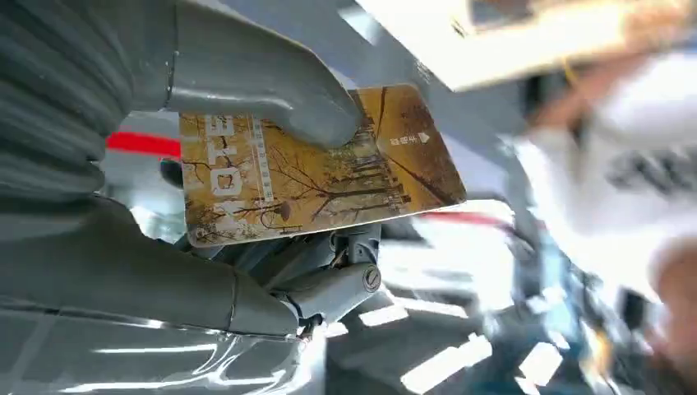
For the surface at (627, 311) and the surface at (642, 29), which is farther from the camera?
[A] the surface at (642, 29)
[B] the surface at (627, 311)
B
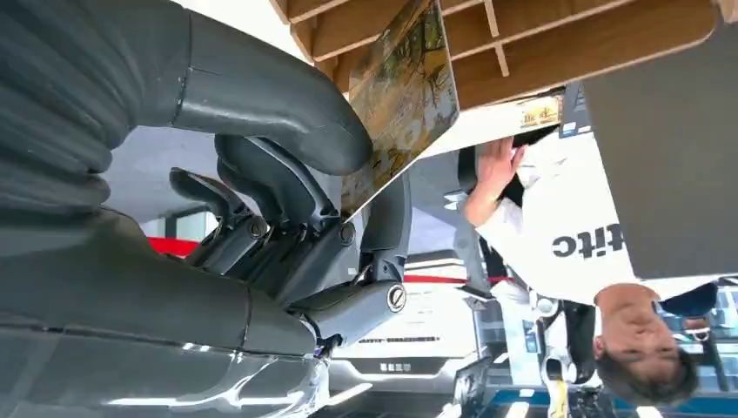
For the surface at (501, 70) and the surface at (631, 238), which is farther from the camera?
[A] the surface at (501, 70)
[B] the surface at (631, 238)
B
